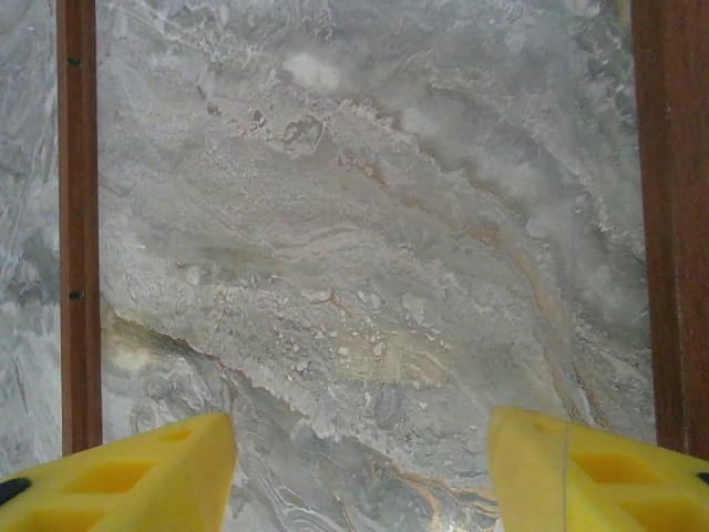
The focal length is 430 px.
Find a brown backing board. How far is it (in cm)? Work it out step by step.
Location: (80, 298)
Edge pixels: (60, 227), (98, 227)
Size in pixels = 98 - 60 = 38 px
True size ≈ 2.4 cm
Depth = focal length · true size / size in pixels = 430 · 2.4 / 38 = 27.2 cm
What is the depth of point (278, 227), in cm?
18.4
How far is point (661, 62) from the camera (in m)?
0.105
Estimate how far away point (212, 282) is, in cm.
21.0
